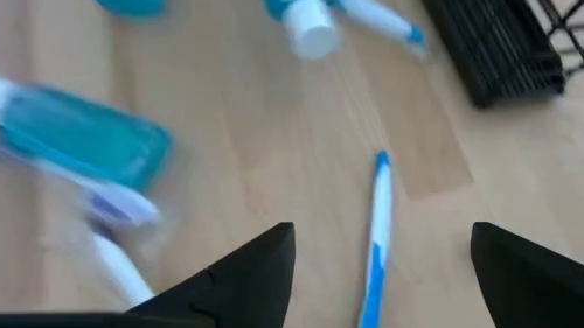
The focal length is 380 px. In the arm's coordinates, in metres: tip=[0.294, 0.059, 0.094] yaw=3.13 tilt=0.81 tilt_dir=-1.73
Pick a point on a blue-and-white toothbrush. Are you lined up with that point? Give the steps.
Blue-and-white toothbrush: at (373, 265)
Spot straight below the gripper: (337, 286)
Error right in the picture ≈ 0.018 m
Error up in the picture ≈ 0.010 m
Picture right, in the arm's axes = (cos(yaw), sin(yaw)) = (cos(3.13), sin(3.13)) = (-1.000, 0.012)
Picture up, in the arm's axes = (-sin(yaw), cos(yaw)) = (-0.012, -1.000)
Move = error right * picture right + error up * picture up = 0.018 * (-1.000, 0.012) + 0.010 * (-0.012, -1.000) = (-0.018, -0.010) m
Target = tip + move = (0.294, 0.059) + (-0.018, -0.010) = (0.276, 0.049) m
Distance to move = sqrt((-0.018)^2 + (-0.010)^2) = 0.021 m
Lined up (within 0.02 m)? 0.021 >= 0.02, so no
